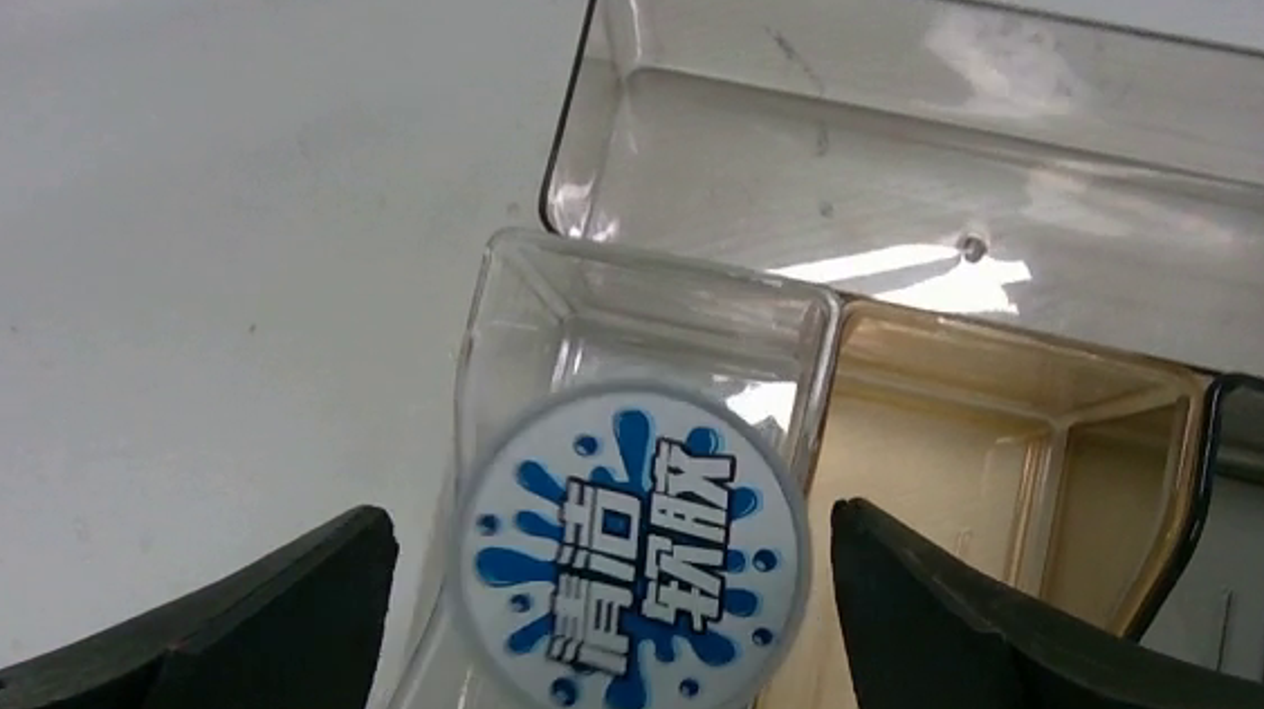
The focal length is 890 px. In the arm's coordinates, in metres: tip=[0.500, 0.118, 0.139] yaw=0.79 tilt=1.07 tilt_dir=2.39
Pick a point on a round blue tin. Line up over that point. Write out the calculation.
Round blue tin: at (634, 562)
Spot straight below the gripper: (626, 531)
Offset right in the image ≈ 0.001 m
Offset up in the image ≈ -0.006 m
Image right, in the arm's axes = (cos(yaw), sin(yaw)) = (cos(0.79), sin(0.79)) = (0.704, 0.710)
Image up, in the arm's axes = (-sin(yaw), cos(yaw)) = (-0.710, 0.704)
Move = offset right × image right + offset up × image up = 0.001 × (0.704, 0.710) + (-0.006) × (-0.710, 0.704) = (0.005, -0.004) m
Target = tip + move = (0.500, 0.118) + (0.005, -0.004) = (0.505, 0.114) m
Distance to move = √(0.005² + (-0.004)²) = 0.006 m
Already lined up (within 0.02 m)? 0.006 < 0.02, so yes
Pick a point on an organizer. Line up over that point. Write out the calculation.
Organizer: at (930, 113)
Spot straight below the gripper: (626, 531)
Offset right in the image ≈ 0.086 m
Offset up in the image ≈ 0.126 m
Image right, in the arm's axes = (cos(yaw), sin(yaw)) = (cos(0.79), sin(0.79)) = (0.704, 0.710)
Image up, in the arm's axes = (-sin(yaw), cos(yaw)) = (-0.710, 0.704)
Move = offset right × image right + offset up × image up = 0.086 × (0.704, 0.710) + 0.126 × (-0.710, 0.704) = (-0.029, 0.150) m
Target = tip + move = (0.500, 0.118) + (-0.029, 0.150) = (0.471, 0.268) m
Distance to move = √((-0.029)² + 0.150²) = 0.153 m
Already lined up (within 0.02 m)? 0.153 ≥ 0.02, so no
